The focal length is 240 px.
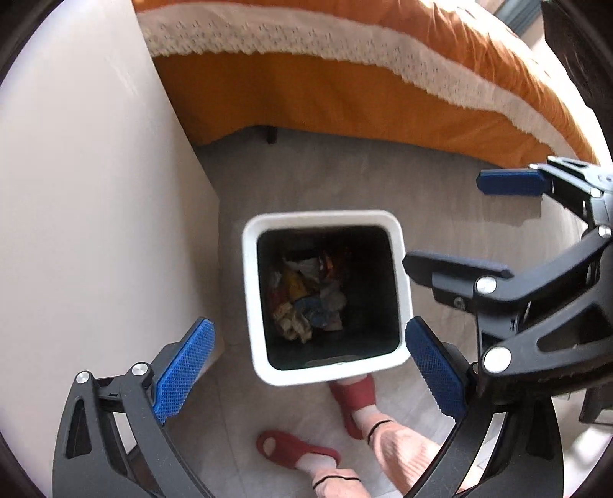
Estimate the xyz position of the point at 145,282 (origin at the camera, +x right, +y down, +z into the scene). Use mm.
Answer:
(-142, 23, 172)

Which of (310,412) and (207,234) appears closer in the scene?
(207,234)

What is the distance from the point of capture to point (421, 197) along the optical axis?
64.9cm

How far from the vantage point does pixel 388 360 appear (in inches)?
10.60

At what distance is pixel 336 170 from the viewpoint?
2.047 ft

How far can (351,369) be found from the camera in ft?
0.863

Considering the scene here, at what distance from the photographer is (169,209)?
229 mm

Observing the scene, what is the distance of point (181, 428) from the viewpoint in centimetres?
44.2

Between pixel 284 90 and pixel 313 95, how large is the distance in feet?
0.192

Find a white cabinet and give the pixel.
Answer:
(95, 191)

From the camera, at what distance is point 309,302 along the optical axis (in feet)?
1.656

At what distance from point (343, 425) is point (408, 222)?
591 mm

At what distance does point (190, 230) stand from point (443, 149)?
689mm

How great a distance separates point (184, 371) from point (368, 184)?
0.646m

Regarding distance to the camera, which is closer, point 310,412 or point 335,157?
point 310,412

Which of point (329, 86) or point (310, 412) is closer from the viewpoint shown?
point (329, 86)

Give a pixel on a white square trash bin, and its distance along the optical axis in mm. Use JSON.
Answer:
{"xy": [251, 290], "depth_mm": 261}

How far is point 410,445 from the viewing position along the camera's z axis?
0.295 metres

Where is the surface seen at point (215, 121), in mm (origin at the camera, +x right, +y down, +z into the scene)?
(-191, -281, 410)
